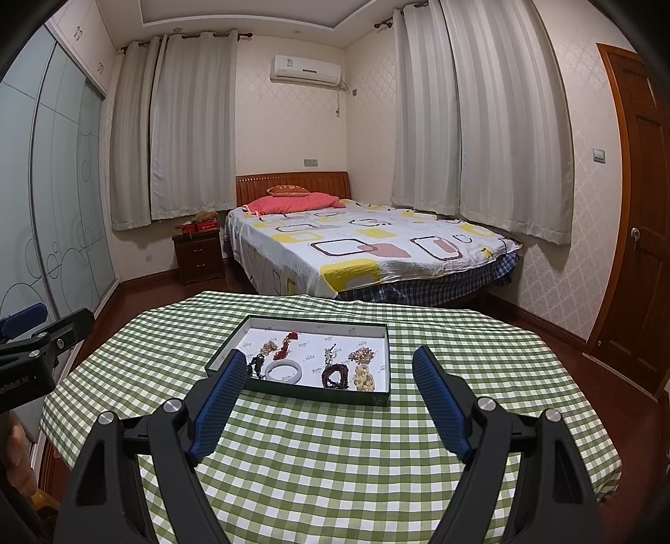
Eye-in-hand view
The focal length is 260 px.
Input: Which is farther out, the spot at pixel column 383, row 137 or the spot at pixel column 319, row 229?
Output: spot at pixel column 383, row 137
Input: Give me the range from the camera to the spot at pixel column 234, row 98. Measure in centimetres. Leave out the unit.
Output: 210
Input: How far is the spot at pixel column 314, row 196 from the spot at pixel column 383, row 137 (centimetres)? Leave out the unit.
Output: 100
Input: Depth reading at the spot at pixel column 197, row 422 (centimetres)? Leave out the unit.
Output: 7
